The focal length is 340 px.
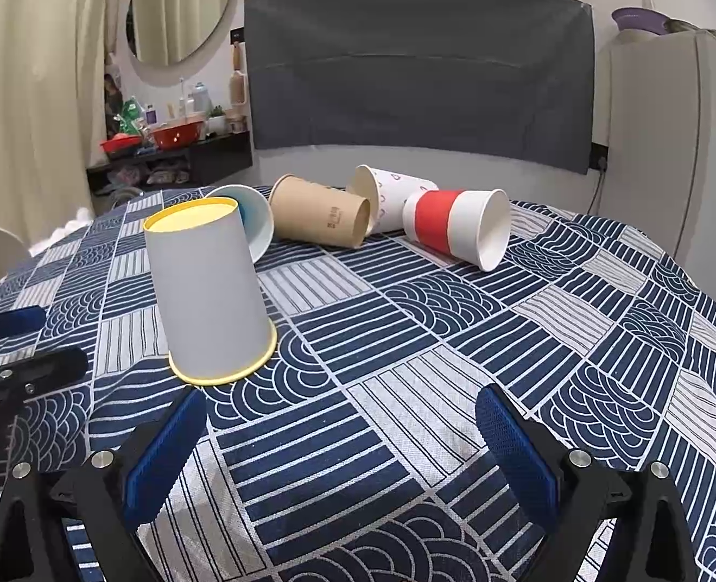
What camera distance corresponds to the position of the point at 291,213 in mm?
303

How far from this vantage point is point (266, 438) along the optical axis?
14.6 centimetres

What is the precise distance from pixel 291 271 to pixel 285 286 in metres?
0.03

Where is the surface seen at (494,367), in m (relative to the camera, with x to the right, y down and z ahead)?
(0.083, 0.046, 0.187)

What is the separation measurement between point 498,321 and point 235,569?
0.22 metres

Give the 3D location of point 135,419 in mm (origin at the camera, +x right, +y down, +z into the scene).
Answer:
(-122, 72, 146)

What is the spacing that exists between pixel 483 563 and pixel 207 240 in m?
0.19

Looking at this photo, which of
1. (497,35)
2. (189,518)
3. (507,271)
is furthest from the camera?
(497,35)

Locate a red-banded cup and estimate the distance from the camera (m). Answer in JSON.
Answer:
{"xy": [456, 227], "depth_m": 0.274}

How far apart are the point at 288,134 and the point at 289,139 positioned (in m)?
0.02

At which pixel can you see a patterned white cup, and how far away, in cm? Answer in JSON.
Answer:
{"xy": [388, 194], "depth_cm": 31.7}

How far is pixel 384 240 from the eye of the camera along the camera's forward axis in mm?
348

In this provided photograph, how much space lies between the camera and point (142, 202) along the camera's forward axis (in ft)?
1.78

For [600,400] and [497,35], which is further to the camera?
[497,35]

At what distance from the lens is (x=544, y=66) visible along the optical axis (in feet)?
2.40

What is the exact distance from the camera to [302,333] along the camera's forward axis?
0.22m

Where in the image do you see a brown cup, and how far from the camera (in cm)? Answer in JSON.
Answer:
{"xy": [321, 210], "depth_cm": 30.0}

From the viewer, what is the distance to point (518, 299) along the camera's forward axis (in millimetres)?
253

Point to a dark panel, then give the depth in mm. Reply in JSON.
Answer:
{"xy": [419, 69], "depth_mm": 840}

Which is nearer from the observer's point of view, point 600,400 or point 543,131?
point 600,400

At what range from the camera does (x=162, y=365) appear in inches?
7.24
